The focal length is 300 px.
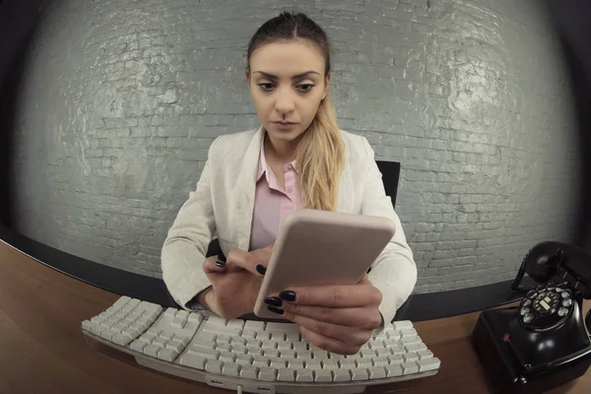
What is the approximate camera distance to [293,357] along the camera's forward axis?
1.29ft

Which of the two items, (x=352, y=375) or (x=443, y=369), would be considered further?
(x=443, y=369)

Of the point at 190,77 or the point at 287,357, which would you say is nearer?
the point at 190,77

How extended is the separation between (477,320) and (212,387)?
1.45ft

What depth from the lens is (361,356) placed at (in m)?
0.41

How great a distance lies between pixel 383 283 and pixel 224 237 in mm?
196

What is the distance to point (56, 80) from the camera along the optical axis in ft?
1.27

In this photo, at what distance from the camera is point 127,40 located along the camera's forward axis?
0.35 metres

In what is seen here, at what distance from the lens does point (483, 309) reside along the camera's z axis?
0.49m

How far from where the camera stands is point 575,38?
0.42 meters

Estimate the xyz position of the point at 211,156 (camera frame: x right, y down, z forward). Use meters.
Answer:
(-0.10, -0.05, 0.34)

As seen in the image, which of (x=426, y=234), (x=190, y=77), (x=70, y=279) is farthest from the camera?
(x=70, y=279)

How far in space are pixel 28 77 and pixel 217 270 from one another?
15.5 inches

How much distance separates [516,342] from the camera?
1.45 ft

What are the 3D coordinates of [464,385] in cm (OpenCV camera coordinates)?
(25, 27, 43)

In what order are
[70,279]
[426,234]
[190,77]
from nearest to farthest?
1. [190,77]
2. [426,234]
3. [70,279]

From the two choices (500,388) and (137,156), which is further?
(500,388)

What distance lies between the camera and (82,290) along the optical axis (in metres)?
0.46

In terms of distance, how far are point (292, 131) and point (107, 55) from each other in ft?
0.79

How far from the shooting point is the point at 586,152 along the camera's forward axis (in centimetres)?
44

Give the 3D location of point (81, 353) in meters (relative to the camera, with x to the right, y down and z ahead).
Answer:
(-0.29, 0.21, 0.40)

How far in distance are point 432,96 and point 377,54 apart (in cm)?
8

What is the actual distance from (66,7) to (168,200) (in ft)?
0.94
